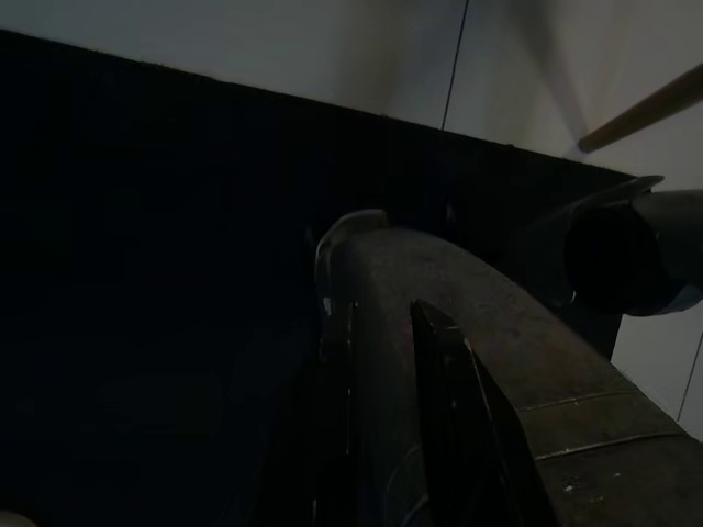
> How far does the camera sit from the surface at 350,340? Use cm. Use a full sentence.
From the viewpoint of this photo, the surface at 350,340 is 9.1 cm away.
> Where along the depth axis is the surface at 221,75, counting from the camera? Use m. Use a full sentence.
Seen from the camera, the surface at 221,75 lies at a depth of 0.496 m.
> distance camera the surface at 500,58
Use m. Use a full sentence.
The z-distance from the camera to the surface at 500,58 is 0.575 m.
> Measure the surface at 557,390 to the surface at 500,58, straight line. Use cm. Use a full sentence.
The surface at 557,390 and the surface at 500,58 are 56.2 cm apart.
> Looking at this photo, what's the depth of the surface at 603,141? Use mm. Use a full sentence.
The camera sees the surface at 603,141 at a depth of 602 mm.
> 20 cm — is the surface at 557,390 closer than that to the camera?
Yep.
